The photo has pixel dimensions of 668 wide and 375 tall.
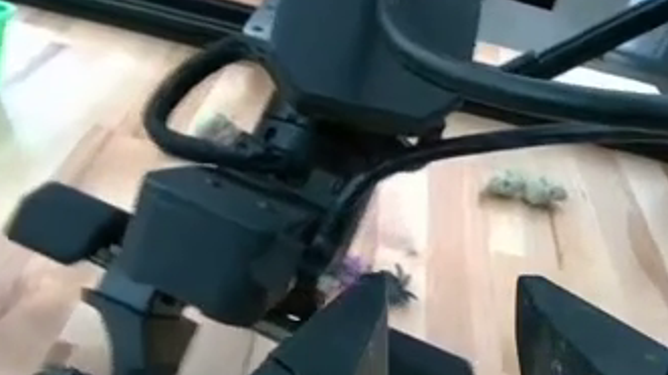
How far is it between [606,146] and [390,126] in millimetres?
445

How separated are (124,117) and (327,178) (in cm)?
27.1

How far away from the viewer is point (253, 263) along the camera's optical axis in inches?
7.46

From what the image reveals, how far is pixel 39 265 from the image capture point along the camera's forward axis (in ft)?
1.131

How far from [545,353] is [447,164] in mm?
416

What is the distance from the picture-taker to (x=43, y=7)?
1.854 feet

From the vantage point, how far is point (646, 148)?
22.52 inches

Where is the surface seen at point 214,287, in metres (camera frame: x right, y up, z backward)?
(-0.034, -0.029, -0.192)

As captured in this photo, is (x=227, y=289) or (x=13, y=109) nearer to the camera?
(x=227, y=289)

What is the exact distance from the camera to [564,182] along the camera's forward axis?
0.508 m

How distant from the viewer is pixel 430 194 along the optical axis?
460mm

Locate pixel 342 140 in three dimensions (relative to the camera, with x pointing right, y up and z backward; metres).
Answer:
(0.004, 0.017, -0.238)

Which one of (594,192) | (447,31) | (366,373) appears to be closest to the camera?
(366,373)

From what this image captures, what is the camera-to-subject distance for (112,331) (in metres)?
0.246

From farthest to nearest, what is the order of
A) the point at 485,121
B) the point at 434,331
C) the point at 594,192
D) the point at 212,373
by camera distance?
the point at 485,121 > the point at 594,192 > the point at 434,331 > the point at 212,373

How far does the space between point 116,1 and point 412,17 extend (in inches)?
17.75

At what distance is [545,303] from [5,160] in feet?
1.270

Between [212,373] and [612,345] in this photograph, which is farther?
[212,373]

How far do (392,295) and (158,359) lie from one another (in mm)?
149

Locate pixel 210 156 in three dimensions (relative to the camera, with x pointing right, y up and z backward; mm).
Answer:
(-45, 12, -249)

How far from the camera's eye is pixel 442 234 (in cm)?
42.6

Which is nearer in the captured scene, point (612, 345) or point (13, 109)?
point (612, 345)

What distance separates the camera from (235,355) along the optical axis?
31.9 centimetres
